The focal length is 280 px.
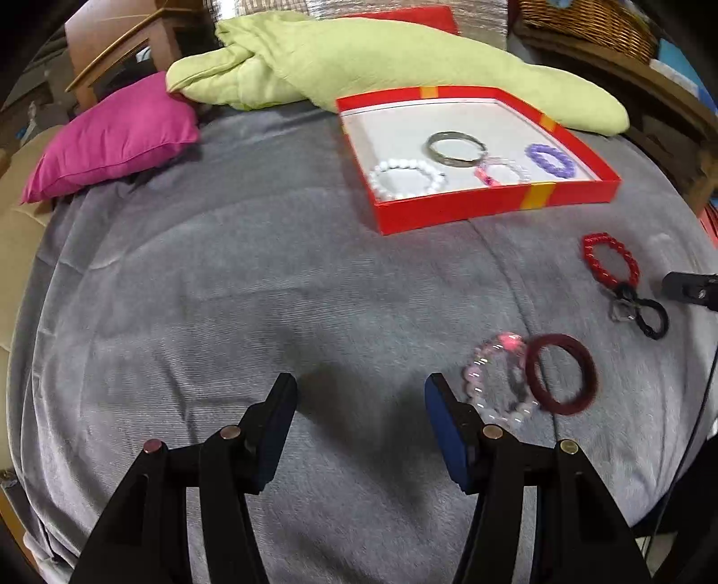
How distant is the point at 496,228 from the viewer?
17.9cm

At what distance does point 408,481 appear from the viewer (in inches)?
4.14

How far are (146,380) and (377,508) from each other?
0.17m

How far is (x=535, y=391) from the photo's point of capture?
117 millimetres

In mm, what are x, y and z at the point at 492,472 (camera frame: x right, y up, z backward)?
(35, -43, -56)

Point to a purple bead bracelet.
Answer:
(550, 160)

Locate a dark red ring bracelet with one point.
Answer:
(560, 380)

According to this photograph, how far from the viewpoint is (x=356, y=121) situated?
0.30 m

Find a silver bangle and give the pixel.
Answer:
[457, 148]

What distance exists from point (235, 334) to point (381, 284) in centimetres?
9.3

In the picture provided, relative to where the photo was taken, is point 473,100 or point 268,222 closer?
point 268,222

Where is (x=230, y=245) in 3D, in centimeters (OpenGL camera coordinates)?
(-10.3, 5.1, -20.1)

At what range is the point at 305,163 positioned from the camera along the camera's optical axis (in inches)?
10.31

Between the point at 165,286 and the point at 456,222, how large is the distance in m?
0.24

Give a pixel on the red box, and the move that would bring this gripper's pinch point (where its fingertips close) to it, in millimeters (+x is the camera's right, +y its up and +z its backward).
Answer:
(496, 205), offset (104, 113, -49)

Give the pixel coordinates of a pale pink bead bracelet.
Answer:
[493, 382]

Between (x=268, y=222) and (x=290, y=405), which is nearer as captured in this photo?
(x=290, y=405)

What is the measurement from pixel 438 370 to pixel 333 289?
7.6 cm

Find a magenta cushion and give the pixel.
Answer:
(117, 134)

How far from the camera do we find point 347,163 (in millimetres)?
250

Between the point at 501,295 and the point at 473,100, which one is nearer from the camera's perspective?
the point at 501,295

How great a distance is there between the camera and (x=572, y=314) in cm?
13.4

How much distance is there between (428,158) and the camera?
9.15 inches
